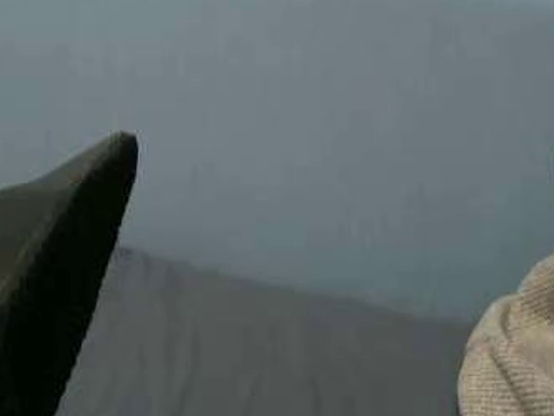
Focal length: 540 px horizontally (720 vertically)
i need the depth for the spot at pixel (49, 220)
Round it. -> around 4 in
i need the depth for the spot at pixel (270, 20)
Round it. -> around 28 in
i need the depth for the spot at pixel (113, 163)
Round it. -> around 5 in
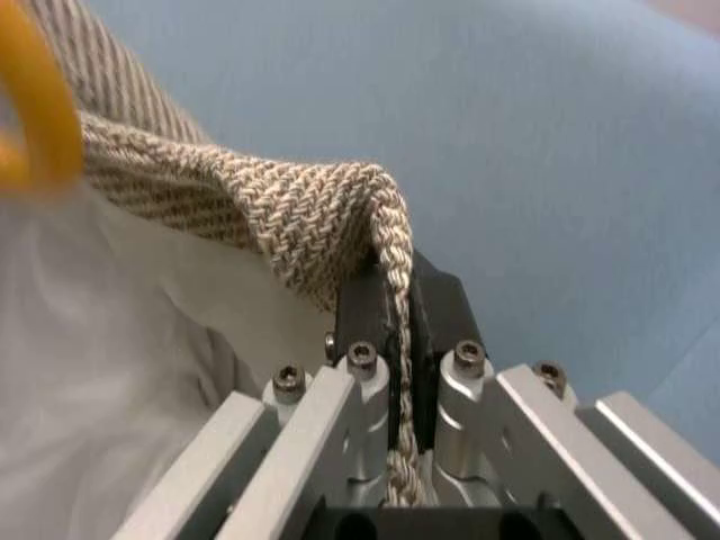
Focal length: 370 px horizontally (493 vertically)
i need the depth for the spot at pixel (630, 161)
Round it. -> around 15 in
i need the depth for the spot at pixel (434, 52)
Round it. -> around 17 in
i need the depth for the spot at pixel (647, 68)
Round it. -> around 14 in
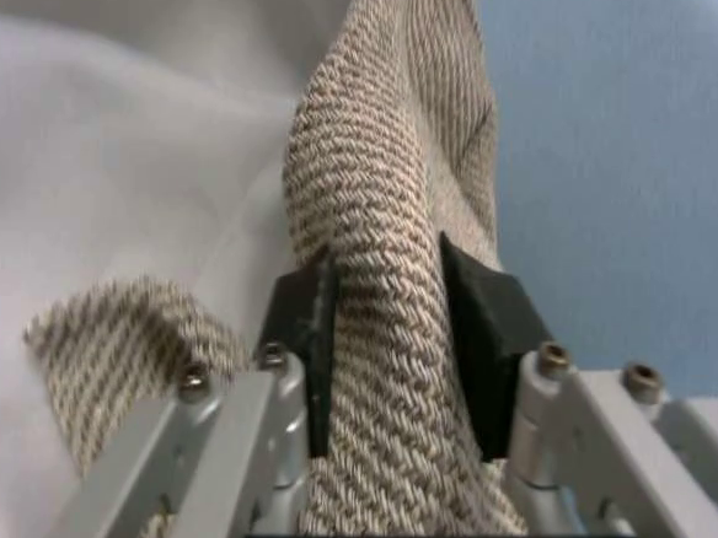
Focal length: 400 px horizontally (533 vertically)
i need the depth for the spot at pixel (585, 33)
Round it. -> around 17 in
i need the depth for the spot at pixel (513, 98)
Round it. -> around 19 in
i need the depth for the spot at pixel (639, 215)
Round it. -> around 17 in
